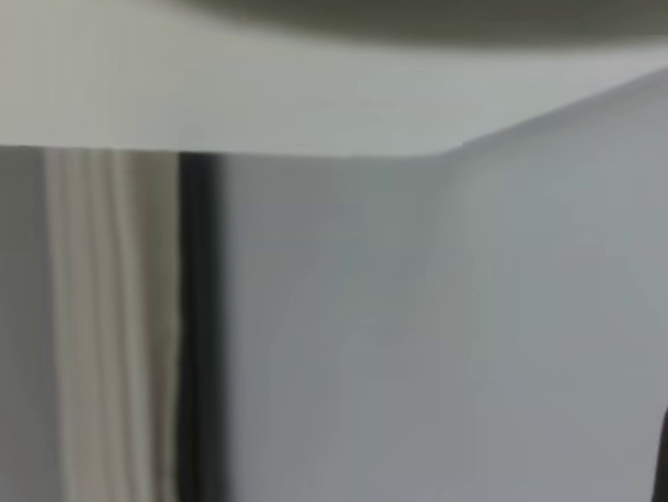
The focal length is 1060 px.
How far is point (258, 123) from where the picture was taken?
500 mm

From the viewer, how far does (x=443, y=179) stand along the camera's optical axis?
0.64 m

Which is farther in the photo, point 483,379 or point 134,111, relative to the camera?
point 483,379

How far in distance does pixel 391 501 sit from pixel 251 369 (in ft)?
0.81

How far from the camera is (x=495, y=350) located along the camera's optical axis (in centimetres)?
59.7

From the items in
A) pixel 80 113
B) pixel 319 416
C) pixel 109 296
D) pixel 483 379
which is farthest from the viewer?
pixel 109 296

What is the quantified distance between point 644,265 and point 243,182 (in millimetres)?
495

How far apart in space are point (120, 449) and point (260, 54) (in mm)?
725

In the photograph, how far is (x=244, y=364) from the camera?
94.3 cm

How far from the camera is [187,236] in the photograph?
101.5 cm

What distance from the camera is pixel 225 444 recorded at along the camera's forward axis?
99.5 cm

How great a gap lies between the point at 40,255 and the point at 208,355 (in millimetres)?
287

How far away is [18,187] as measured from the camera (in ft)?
3.90

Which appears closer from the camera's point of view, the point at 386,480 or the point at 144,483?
the point at 386,480

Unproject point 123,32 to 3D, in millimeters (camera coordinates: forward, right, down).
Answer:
(360, -71, -74)

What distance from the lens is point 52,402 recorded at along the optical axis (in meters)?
1.21

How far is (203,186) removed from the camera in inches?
39.57

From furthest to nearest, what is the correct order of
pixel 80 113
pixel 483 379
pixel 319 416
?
pixel 319 416 > pixel 483 379 > pixel 80 113

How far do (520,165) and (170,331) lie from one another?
528 millimetres

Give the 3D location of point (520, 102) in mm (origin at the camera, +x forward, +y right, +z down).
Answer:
(508, 90, -72)

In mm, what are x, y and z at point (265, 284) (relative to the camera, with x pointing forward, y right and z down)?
(889, -57, 28)

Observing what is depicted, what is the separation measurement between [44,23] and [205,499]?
0.78 m

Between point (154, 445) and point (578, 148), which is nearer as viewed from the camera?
point (578, 148)
